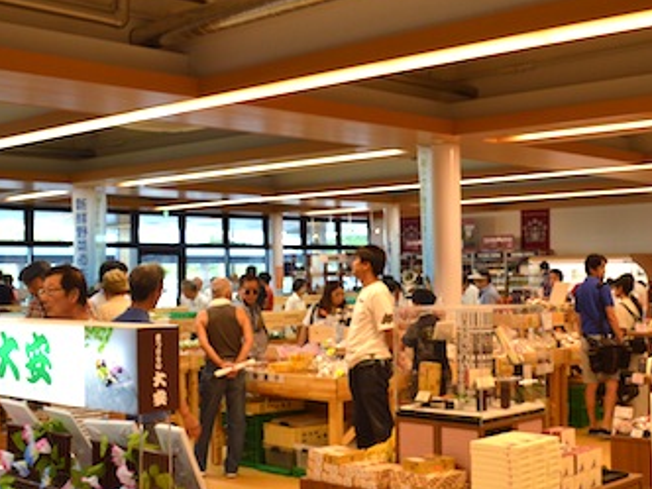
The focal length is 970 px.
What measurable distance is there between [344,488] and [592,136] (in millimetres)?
6028

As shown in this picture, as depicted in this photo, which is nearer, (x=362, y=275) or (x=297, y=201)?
(x=362, y=275)

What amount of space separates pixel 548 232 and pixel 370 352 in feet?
49.8

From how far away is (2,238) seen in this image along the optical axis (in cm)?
1893

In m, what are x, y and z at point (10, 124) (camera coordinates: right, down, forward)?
(-3.10, -1.19, 9.92)

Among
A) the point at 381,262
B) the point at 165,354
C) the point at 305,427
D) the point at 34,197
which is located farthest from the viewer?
the point at 34,197

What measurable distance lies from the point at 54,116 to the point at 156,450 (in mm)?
6691

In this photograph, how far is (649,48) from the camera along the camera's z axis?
846 cm

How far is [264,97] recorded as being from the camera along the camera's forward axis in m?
7.66

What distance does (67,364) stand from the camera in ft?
10.6

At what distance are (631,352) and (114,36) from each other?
5.58 meters

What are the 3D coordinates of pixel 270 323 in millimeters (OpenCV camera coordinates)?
(-683, 974, 12110)

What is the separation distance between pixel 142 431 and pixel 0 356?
0.66m

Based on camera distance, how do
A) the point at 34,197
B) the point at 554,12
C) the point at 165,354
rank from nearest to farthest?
1. the point at 165,354
2. the point at 554,12
3. the point at 34,197

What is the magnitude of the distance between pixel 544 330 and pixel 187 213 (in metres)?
15.9

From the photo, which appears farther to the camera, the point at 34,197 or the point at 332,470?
the point at 34,197

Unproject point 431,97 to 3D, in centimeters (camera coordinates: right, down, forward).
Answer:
(103, -145, 944)

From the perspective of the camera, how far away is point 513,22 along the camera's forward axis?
18.7 ft

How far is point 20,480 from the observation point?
3.98 m

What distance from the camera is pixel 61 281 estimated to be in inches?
217

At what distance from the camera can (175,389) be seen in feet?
10.0

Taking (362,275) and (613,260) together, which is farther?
(613,260)

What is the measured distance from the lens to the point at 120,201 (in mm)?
19090
